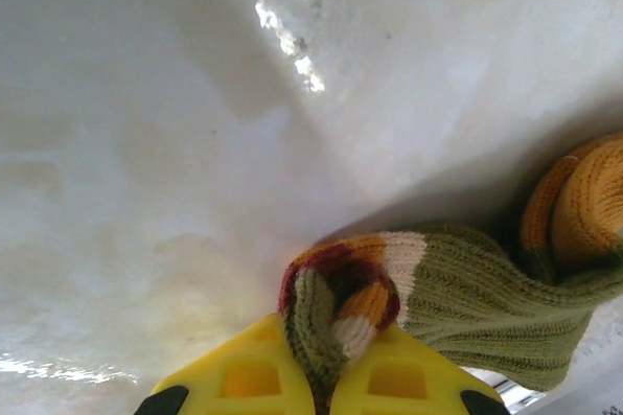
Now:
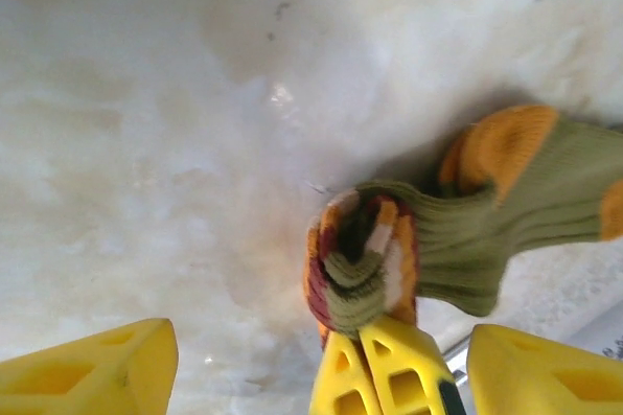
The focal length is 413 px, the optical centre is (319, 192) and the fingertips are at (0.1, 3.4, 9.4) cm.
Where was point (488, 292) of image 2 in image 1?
[559, 363]
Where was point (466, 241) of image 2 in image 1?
[545, 313]
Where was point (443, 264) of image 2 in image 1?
[501, 332]
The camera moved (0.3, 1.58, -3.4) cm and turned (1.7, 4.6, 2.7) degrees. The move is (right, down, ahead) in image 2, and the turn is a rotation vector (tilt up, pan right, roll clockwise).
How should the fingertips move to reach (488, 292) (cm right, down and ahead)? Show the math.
Same point in image 1: (559, 363)
Lens distortion: small
Corrected for the turn = (559, 363) rotated by (-1.7, -4.6, -2.7) degrees = (527, 359)
Disparity in y = 359 - 292 = 67 px
Pixels from centre = 359 - 192 = 167 px
Depth = (focal length × move down - pixels from centre × move ahead) / disparity = (413 × 1.58 - 167 × (-3.4)) / 67 = (652.54 - (-567.8)) / 67 = 1220.34 / 67 = 18.2 cm
Right of the camera = (x - centre x) × depth / focal length = (488 - 319) × 18.2 / 413 = 7.4 cm
Down from the camera = (y - centre y) × depth / focal length = (292 - 192) × 18.2 / 413 = 4.4 cm
Offset = (right, down, depth) - fingertips = (7.4, 4.4, 18.2) - (0.1, 3.4, 9.4) = (7.3, 1.0, 8.8) cm
Between the fingers? no
